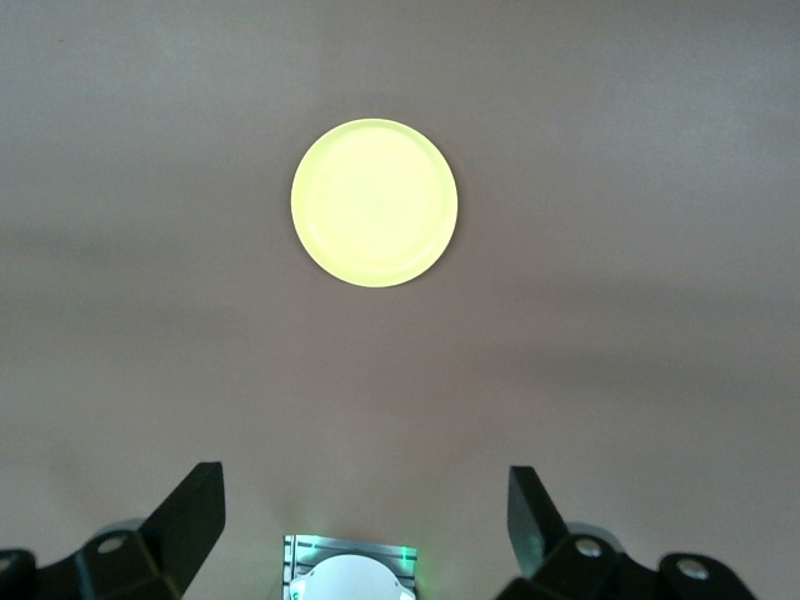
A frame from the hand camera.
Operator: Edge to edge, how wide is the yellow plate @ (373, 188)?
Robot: 0.184 meters.
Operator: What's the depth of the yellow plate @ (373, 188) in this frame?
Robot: 0.545 meters.
